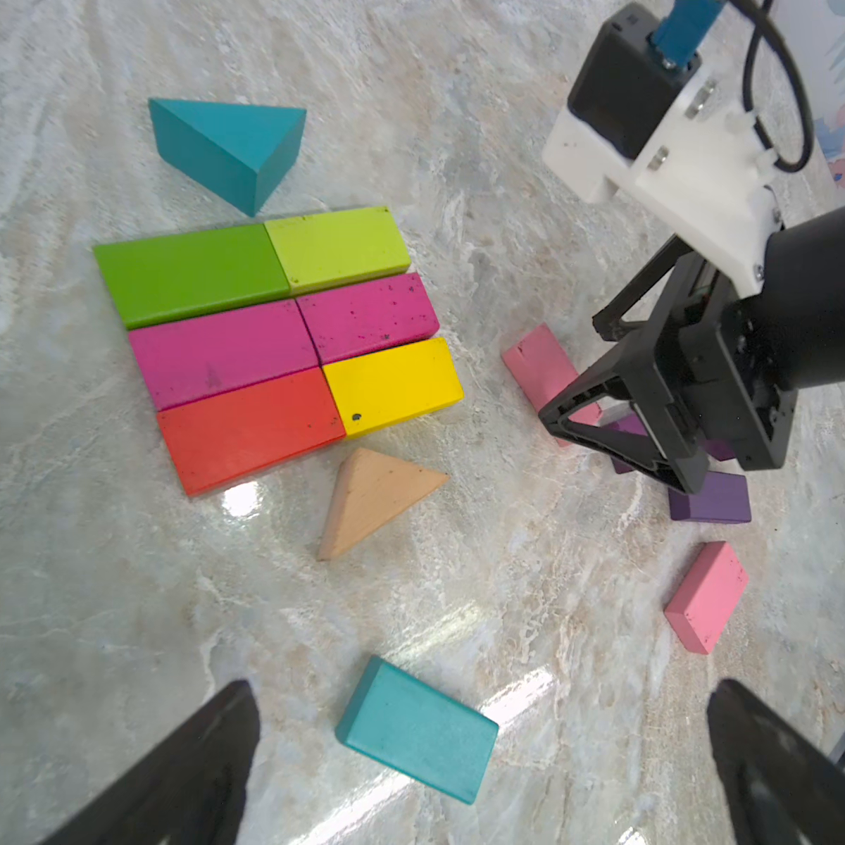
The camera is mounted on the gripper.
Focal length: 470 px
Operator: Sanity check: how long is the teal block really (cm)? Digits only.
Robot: 6.3
